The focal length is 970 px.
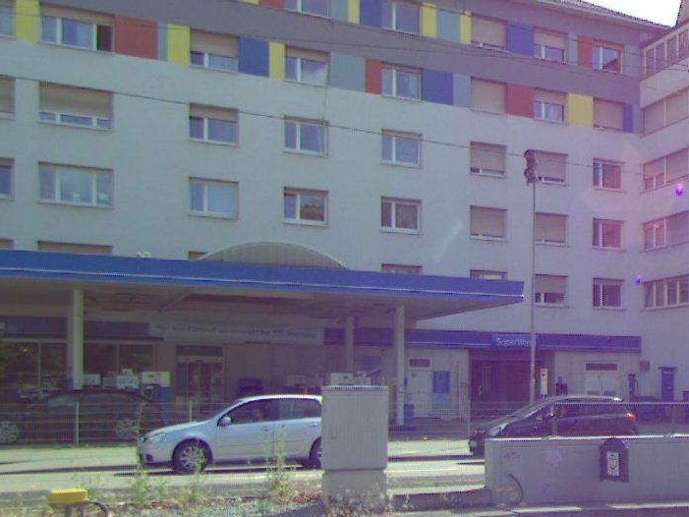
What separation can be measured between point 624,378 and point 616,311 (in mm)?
4594

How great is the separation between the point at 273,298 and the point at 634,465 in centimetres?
2761

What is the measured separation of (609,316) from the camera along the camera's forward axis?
150 feet

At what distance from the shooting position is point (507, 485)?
12.5 metres

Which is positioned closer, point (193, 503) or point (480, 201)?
point (193, 503)

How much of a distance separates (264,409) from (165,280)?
12553mm

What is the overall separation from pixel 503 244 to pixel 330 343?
909 cm

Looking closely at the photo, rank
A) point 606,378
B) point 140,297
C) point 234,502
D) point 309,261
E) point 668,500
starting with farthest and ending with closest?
point 606,378 > point 140,297 > point 309,261 > point 668,500 > point 234,502

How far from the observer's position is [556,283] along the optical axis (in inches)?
1784

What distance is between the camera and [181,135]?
135ft

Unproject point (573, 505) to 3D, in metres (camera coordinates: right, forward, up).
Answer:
(2.85, 11.85, -3.00)

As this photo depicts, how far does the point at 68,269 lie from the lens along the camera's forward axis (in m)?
28.7

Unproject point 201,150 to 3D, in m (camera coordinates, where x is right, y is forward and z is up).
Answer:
(-5.26, 41.33, 3.96)

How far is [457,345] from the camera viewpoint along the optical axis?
143 ft

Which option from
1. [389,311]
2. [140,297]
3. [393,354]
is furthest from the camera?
[389,311]

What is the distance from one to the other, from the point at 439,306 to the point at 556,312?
8.55m

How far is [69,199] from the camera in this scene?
1565 inches

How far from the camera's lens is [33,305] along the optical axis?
3842 cm

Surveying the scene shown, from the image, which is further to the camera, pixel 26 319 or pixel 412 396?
pixel 412 396

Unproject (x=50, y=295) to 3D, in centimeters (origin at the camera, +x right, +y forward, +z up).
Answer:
(-1015, 3850, -143)

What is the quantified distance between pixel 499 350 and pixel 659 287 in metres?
8.18

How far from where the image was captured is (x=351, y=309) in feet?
138

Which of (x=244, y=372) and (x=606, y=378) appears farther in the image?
(x=606, y=378)
